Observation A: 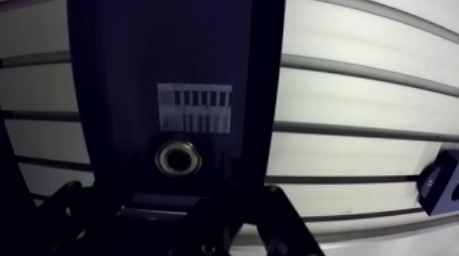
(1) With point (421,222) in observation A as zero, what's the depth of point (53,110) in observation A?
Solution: -3.1 inches.
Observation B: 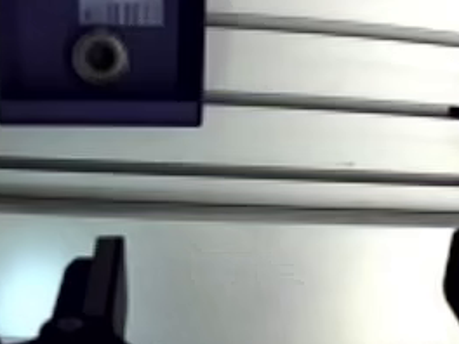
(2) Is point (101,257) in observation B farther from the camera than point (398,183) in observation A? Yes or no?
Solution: No.
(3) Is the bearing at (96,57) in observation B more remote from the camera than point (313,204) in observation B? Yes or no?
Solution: No.
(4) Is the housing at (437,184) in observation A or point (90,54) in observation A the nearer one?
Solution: Point (90,54) in observation A.
